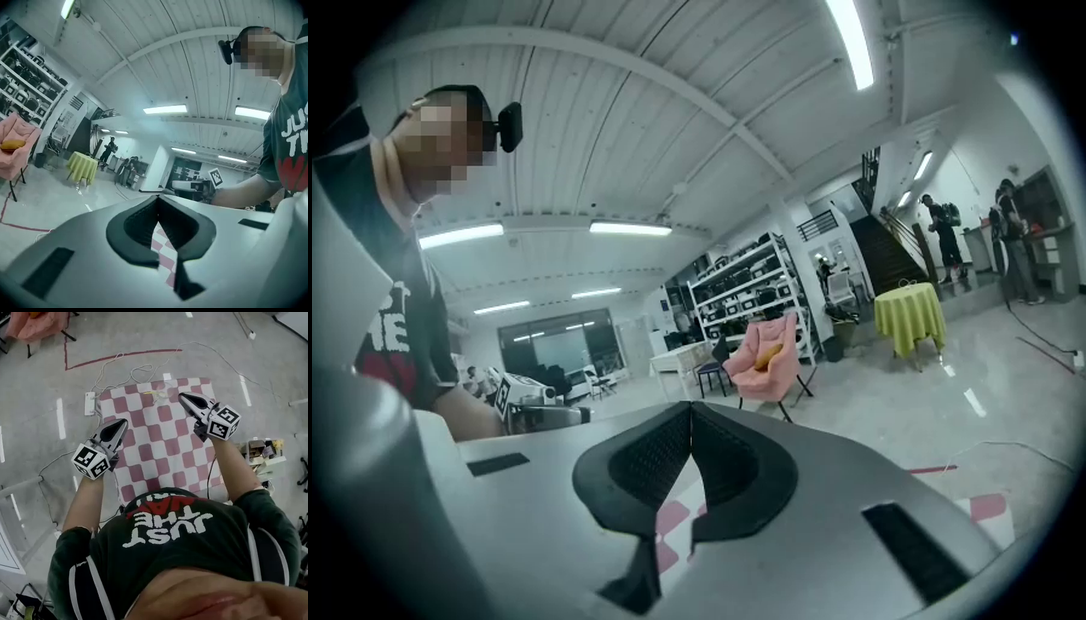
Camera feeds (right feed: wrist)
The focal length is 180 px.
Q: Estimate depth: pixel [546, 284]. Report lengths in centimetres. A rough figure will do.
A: 315
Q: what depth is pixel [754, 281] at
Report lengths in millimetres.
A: 2763
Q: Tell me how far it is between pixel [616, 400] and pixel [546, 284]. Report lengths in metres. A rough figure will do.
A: 2.86
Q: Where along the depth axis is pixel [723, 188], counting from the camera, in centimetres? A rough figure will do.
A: 246
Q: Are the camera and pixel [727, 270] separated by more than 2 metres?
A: yes
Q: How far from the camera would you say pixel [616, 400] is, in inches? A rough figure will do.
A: 134
